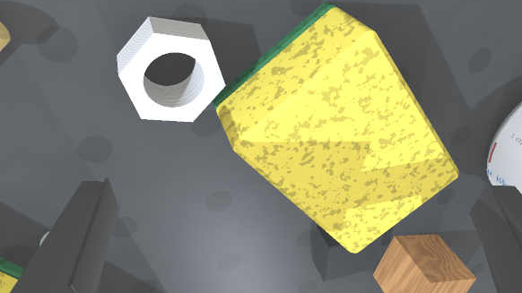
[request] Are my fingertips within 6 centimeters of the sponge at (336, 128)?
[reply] yes
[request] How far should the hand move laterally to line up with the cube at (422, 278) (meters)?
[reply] That's 0.084 meters right.
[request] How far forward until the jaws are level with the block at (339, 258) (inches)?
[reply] 1.7 inches along the approach axis.
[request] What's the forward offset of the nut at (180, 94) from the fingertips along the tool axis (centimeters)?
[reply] Roughly 4.8 centimeters.
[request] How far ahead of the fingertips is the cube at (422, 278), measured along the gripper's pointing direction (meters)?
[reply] Looks like 0.042 meters.
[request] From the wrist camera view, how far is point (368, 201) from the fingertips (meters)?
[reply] My estimate: 0.072 meters.
